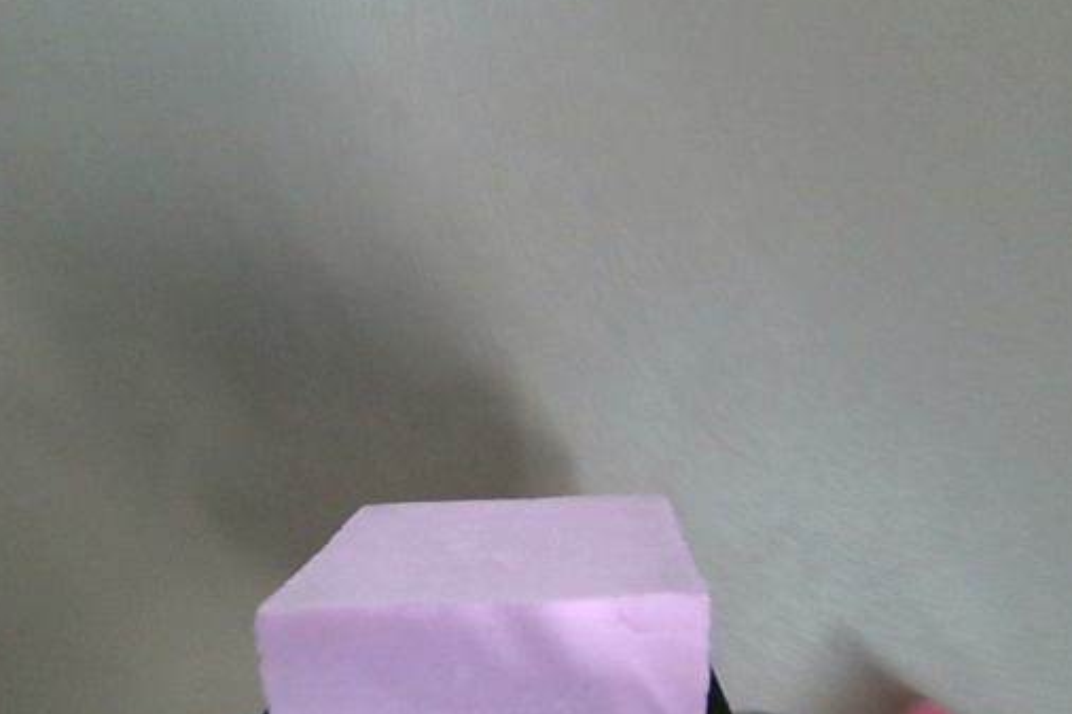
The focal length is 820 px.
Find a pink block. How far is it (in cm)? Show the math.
Pixel: (486, 670)
Edge pixels: (263, 681), (706, 681)
Span in the image = 706 - 263 = 443 px
Actual span ≈ 5.8 cm
Distance = focal length × actual span / span in the image = 820 × 5.8 / 443 = 10.7 cm
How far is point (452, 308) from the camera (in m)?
0.234
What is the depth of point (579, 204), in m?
0.236
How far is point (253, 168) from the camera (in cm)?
23.2
